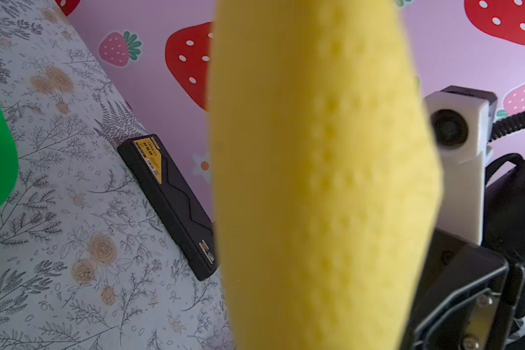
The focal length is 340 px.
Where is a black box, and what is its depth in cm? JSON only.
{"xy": [144, 154], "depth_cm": 56.9}
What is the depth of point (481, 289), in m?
0.166
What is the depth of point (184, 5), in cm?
67.0
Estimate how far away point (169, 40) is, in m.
0.686
